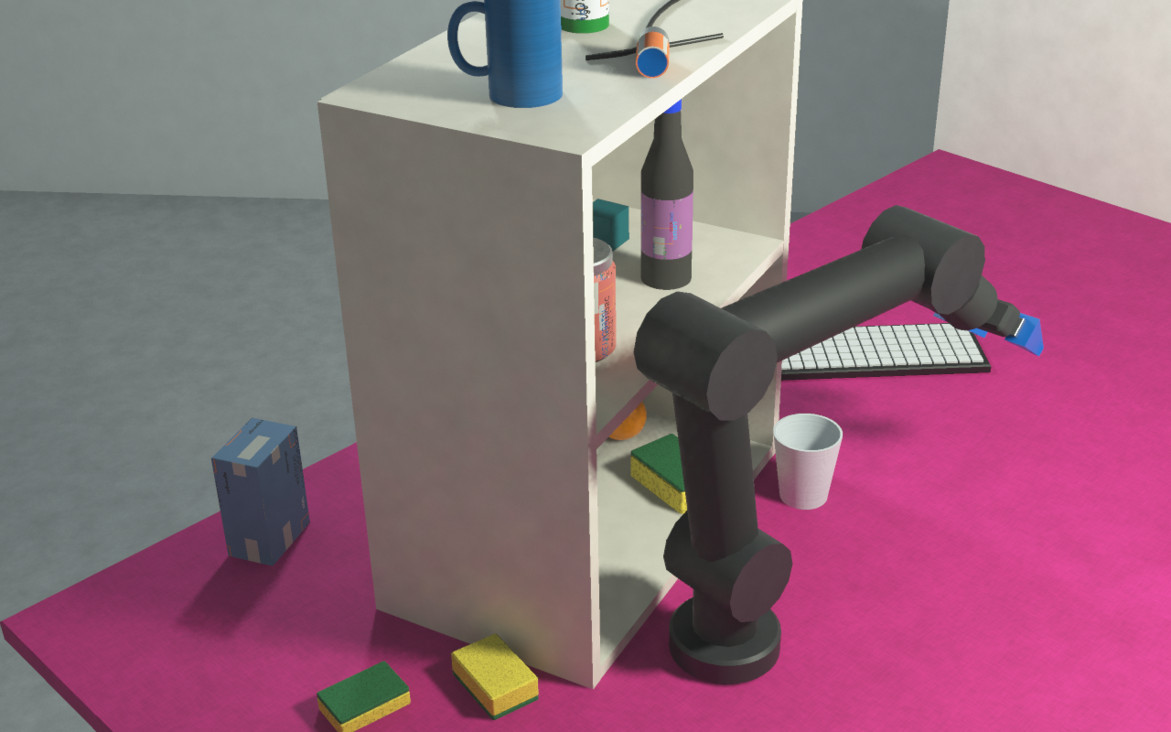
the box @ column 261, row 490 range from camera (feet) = 5.9
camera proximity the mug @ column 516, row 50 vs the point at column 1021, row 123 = mug @ column 516, row 50
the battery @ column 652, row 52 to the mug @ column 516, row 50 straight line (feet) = 0.5
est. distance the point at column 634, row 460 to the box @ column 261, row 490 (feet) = 1.6
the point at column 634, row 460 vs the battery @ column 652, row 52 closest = battery @ column 652, row 52
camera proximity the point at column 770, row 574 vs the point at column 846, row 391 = point at column 770, row 574
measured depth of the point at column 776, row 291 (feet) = 5.1
